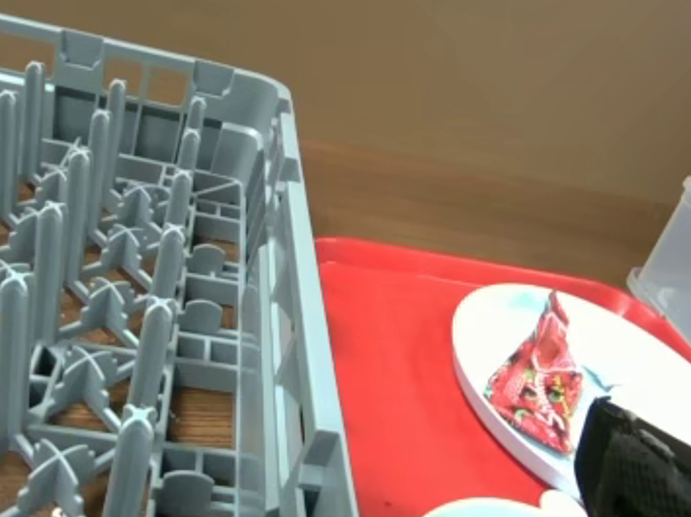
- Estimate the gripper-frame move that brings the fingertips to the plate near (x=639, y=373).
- Right 24.3 centimetres, down 20.9 centimetres, forward 26.0 centimetres
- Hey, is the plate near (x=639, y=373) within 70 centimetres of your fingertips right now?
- Yes
